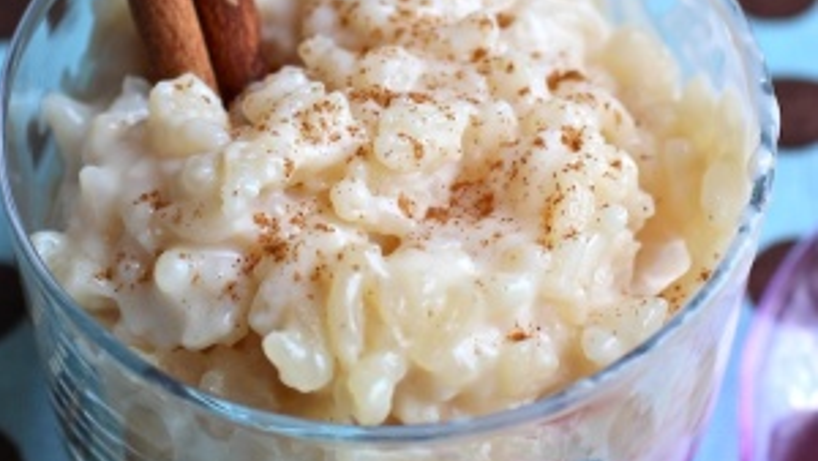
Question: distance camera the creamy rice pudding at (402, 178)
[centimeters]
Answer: ~33 cm

